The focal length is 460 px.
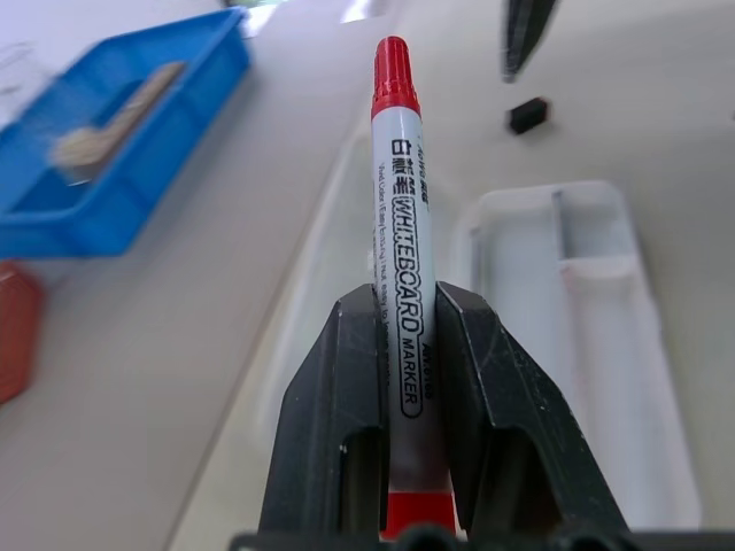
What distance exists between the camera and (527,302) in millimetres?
240

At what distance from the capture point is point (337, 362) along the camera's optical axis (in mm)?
67

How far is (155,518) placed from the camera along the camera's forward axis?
0.762 feet

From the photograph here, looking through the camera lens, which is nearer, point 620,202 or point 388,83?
point 388,83

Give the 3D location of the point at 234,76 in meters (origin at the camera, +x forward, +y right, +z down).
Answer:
(0.521, -0.151, -0.233)

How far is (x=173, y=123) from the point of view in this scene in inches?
16.45

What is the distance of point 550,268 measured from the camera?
25.1cm

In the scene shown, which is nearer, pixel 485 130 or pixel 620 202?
pixel 620 202

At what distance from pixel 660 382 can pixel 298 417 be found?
19.9cm

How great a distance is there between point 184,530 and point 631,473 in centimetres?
20.8

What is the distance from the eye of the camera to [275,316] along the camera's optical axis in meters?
0.29

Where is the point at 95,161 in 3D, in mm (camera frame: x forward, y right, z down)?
(447, -268, -116)

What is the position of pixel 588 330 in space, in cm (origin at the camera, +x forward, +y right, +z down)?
(22.4, 11.1, 2.6)

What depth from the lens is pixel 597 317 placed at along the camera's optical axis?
228 mm

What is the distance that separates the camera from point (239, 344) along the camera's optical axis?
0.29m

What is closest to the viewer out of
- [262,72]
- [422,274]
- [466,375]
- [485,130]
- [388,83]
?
[466,375]

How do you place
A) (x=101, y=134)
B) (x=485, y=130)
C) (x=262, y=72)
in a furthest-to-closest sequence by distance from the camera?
1. (x=262, y=72)
2. (x=101, y=134)
3. (x=485, y=130)

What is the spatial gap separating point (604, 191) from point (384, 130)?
21.8cm

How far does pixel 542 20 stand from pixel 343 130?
0.874 ft

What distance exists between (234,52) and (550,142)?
377 mm

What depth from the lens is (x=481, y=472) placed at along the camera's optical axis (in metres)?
0.06

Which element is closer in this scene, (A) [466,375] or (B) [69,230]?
(A) [466,375]

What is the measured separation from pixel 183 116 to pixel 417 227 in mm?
408
